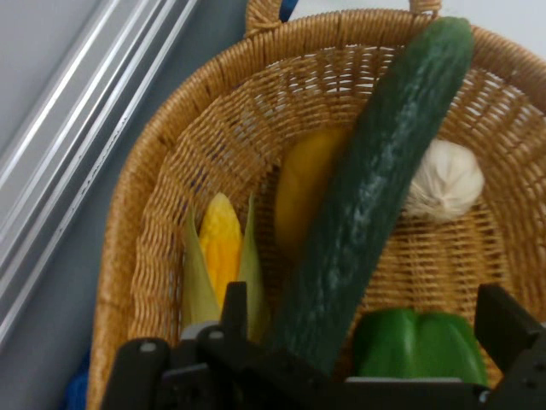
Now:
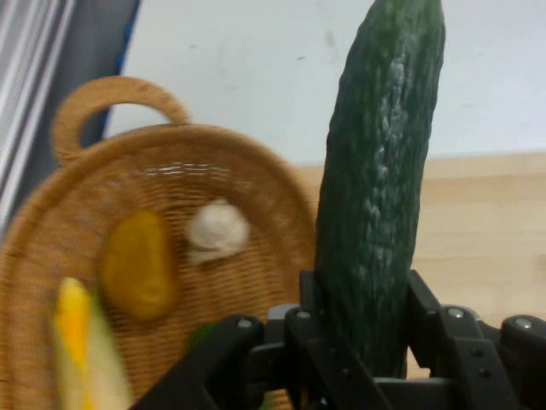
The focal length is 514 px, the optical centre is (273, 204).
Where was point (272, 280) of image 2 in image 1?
[493, 271]
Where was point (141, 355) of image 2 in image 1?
hidden
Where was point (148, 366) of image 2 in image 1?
hidden
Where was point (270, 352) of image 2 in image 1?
moved
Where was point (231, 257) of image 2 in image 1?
[435, 225]
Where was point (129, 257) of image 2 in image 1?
[308, 184]
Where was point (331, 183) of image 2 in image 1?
moved
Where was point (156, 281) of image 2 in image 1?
hidden
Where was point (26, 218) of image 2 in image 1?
[187, 96]
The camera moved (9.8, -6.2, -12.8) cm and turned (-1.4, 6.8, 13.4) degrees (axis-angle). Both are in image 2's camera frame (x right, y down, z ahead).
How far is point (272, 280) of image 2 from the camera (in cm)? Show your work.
Match in image 1: (493, 271)
Lens distortion: small
Without the rotation = (493, 271) rotated by (1.4, -6.8, -13.4) degrees = (432, 212)
Parallax in x = 432 − 272 = 160 px
Pixels from centre = 432 − 273 = 159 px
Depth = (focal length × move right − pixels from centre × move ahead) / parallax = (514 × 9.8 − 159 × (-12.8)) / 160 = (5037.2 − (-2035.2)) / 160 = 7072.4 / 160 = 44.2 cm
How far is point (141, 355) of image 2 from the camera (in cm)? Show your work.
Match in image 1: hidden, so can't triangulate
Estimated depth ≈ 42.5 cm
